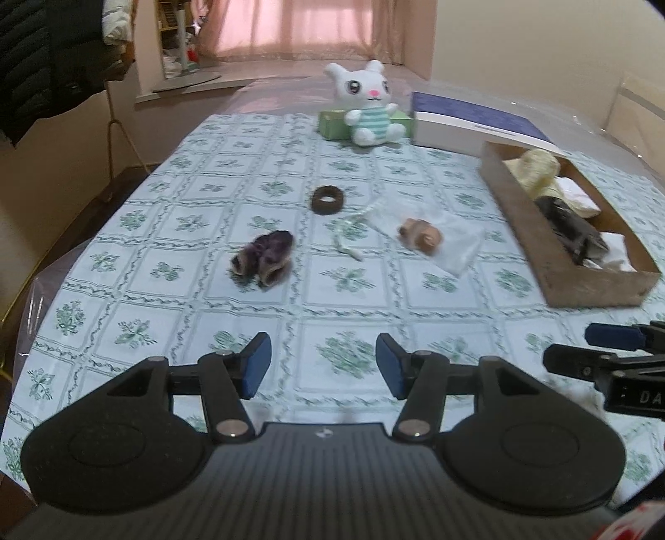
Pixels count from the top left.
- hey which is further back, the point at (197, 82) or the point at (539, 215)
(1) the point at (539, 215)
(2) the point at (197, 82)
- (2) the point at (197, 82)
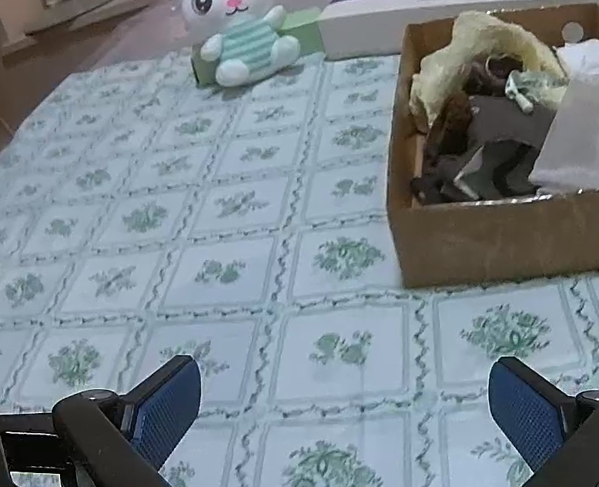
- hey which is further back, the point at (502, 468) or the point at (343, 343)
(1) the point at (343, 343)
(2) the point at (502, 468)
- (1) the point at (343, 343)
